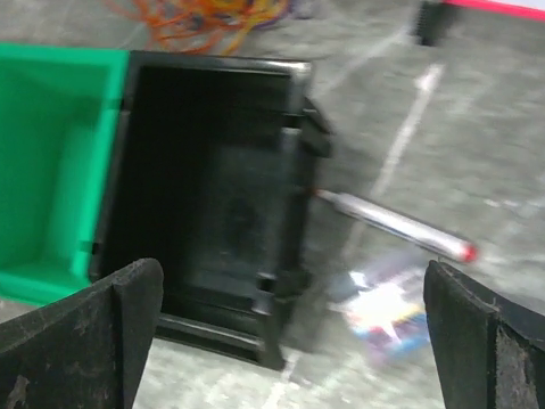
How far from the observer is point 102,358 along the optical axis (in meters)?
0.11

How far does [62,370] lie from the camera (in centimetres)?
9.3

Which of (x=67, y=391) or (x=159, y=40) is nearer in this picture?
(x=67, y=391)

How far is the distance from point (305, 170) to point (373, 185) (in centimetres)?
5.7

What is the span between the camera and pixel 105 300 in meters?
0.11

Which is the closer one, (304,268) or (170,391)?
(304,268)

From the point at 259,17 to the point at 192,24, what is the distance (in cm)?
5.7

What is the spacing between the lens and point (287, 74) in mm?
272

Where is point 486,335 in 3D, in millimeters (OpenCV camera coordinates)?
(42, 25, 92)

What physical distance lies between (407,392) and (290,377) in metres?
0.08

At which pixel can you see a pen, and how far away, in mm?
(399,227), 312 mm

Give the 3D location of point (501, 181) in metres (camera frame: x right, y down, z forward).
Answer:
(0.144, -0.014, 0.300)

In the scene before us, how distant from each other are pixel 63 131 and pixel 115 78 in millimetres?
129

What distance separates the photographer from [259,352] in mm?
295

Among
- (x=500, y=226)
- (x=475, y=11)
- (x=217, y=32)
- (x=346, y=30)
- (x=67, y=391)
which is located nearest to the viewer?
(x=67, y=391)

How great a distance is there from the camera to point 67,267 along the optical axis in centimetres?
40.6

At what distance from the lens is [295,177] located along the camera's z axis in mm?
277

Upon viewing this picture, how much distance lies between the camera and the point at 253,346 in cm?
30.1
